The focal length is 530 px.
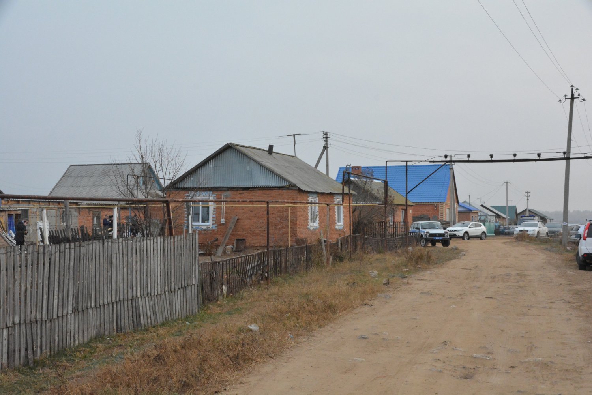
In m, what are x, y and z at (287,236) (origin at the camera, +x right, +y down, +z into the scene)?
(-0.39, 1.89, 25.50)

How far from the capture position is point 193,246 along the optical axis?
36.3 feet

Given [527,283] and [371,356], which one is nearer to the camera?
[371,356]

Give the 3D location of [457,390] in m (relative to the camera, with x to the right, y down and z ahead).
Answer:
(1.80, 2.15, 5.89)

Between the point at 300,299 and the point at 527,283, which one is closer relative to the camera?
the point at 300,299

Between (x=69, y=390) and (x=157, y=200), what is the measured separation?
438 centimetres

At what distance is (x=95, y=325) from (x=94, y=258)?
3.55ft

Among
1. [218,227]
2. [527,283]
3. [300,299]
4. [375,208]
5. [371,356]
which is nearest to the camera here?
[371,356]

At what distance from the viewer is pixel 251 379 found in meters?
6.56

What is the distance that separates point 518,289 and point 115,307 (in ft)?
33.7

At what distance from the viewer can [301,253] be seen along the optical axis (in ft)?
56.7

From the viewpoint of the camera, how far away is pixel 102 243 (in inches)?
343

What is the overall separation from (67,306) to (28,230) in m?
12.0

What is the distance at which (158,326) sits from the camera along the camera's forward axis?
9781 millimetres

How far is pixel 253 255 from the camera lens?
1407 cm

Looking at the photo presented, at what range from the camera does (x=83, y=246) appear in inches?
326

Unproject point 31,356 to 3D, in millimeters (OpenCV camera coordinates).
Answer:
(-3601, 2159, 7176)

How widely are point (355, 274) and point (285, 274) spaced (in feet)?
7.35

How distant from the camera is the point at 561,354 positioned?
741 centimetres

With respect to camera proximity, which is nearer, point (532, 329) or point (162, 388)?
point (162, 388)

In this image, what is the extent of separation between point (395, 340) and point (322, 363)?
174 centimetres

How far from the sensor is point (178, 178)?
27125mm

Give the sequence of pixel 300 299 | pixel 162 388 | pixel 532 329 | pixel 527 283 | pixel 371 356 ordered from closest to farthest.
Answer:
pixel 162 388
pixel 371 356
pixel 532 329
pixel 300 299
pixel 527 283
